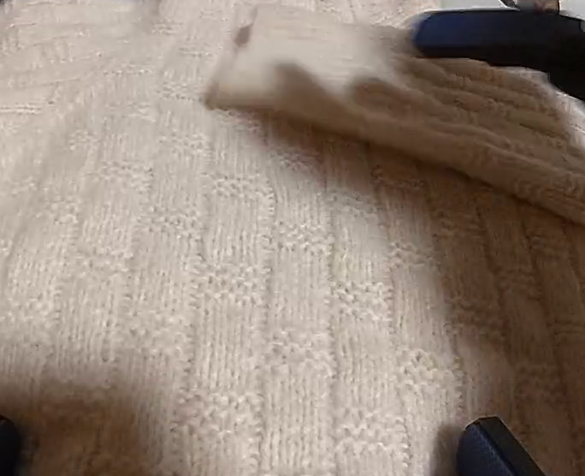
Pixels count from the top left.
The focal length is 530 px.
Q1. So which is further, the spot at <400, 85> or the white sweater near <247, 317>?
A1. The spot at <400, 85>, by depth.

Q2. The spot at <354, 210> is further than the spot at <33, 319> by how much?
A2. The spot at <354, 210> is 1.7 inches farther back.

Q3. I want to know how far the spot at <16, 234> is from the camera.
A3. It's 5.1 inches away.

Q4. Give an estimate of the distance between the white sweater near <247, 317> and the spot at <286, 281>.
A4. About 0.6 inches, straight-line.

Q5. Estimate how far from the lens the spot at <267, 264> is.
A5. Looks like 5.4 inches.

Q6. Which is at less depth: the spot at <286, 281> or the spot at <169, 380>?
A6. The spot at <169, 380>, I think.

